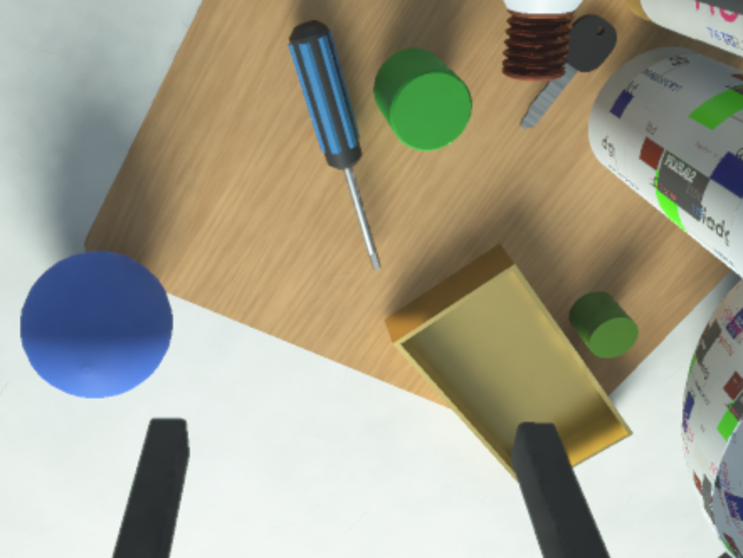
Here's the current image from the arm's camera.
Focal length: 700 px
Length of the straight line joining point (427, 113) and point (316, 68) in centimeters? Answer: 4.9
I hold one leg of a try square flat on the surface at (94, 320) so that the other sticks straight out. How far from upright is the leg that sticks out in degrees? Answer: 38
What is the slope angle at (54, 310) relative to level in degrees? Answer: 51
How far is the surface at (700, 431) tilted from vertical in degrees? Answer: 13
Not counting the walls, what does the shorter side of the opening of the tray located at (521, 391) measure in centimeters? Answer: 6.7
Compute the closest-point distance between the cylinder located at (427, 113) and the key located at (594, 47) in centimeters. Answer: 4.0
